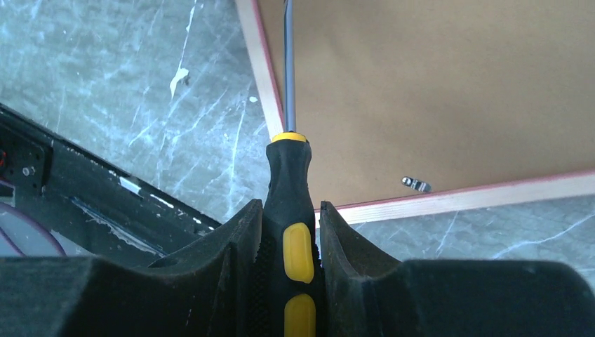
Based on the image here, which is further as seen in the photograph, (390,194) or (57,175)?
(57,175)

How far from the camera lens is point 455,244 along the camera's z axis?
25.5 cm

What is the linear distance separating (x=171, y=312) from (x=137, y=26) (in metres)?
0.330

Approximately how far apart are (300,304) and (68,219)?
0.413 m

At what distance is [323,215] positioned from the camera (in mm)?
121

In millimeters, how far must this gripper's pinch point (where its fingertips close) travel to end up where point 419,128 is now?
139

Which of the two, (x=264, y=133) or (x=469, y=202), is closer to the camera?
(x=469, y=202)

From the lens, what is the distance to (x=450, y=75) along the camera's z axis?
0.727 ft

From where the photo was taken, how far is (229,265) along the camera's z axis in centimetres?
8.3

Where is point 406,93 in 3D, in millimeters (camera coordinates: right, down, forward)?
(80, -56, 233)

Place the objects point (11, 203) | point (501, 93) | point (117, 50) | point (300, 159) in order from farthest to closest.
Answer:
1. point (11, 203)
2. point (117, 50)
3. point (501, 93)
4. point (300, 159)

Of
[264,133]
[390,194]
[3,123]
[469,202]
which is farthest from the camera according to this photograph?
[3,123]

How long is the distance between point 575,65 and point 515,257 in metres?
0.147

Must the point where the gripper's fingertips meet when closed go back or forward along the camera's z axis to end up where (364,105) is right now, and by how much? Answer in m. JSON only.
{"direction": "forward", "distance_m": 0.098}

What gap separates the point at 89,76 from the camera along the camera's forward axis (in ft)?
1.086

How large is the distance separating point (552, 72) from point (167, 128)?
330 millimetres

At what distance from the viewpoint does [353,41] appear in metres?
0.237

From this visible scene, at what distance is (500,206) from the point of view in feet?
0.782

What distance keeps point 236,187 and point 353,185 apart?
117 mm

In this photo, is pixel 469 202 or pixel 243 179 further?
pixel 243 179

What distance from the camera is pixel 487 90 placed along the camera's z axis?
0.711ft

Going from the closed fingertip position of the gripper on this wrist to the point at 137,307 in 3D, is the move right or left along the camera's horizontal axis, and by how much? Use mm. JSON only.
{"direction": "left", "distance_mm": 19}

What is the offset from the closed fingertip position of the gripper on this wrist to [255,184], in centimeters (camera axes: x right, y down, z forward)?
(-4.1, -0.2, 14.9)

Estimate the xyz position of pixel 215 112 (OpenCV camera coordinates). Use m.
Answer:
(-0.085, -0.053, 0.295)

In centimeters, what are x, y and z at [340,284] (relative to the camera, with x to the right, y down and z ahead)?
(0.8, 2.7, 6.9)

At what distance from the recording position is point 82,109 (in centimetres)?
34.4

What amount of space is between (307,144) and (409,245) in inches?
6.92
